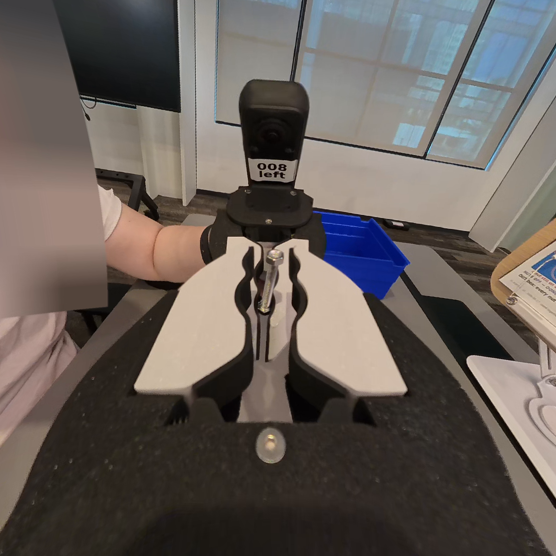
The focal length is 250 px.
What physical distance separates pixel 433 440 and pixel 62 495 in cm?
7.2

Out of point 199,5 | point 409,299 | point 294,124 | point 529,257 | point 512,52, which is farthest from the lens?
point 512,52

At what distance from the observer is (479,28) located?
2142 mm

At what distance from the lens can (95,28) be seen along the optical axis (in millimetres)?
1123

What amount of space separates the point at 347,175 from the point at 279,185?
2.880 metres

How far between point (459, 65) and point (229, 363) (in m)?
3.397

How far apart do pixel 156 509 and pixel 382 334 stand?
66mm

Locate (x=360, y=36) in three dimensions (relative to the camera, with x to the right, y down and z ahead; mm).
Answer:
(718, -2106, 2159)

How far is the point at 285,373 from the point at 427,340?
0.277 metres

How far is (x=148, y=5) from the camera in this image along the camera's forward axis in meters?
1.092

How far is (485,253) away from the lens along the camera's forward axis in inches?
111.24

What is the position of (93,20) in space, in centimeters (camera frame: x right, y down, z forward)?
(-85.1, -118.5, 110.7)

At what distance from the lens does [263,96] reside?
15.2 cm

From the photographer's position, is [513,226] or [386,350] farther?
[513,226]

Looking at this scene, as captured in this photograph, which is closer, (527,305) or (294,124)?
(294,124)

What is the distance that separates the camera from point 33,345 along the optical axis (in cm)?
31.1

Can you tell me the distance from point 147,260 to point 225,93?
8.604 ft

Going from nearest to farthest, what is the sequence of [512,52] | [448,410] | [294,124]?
[448,410]
[294,124]
[512,52]

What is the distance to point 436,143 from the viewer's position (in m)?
2.681

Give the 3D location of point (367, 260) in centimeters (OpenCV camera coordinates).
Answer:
(16.4, -3.2, 47.3)

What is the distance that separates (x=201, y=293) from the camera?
9.2 centimetres

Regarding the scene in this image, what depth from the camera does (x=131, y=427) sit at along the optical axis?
0.055 m
